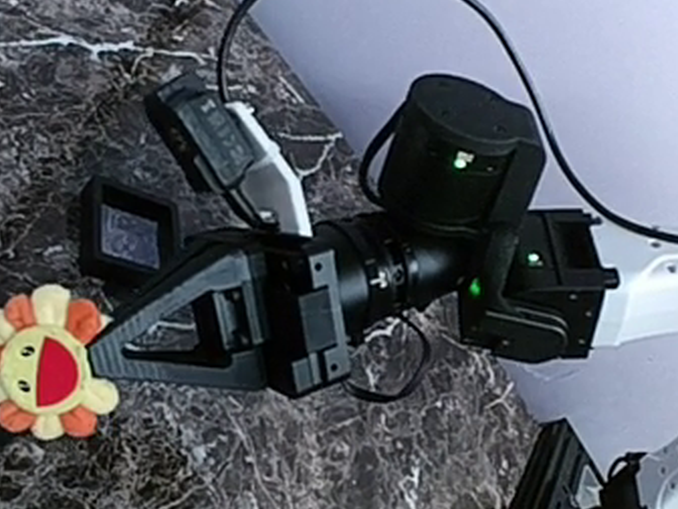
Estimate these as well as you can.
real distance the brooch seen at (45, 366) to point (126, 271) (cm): 16.3
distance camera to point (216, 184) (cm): 29.6
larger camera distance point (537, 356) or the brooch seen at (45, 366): point (537, 356)
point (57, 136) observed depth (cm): 45.9
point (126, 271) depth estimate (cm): 42.4
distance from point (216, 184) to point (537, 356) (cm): 19.1
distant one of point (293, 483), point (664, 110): point (664, 110)
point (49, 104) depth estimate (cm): 46.8
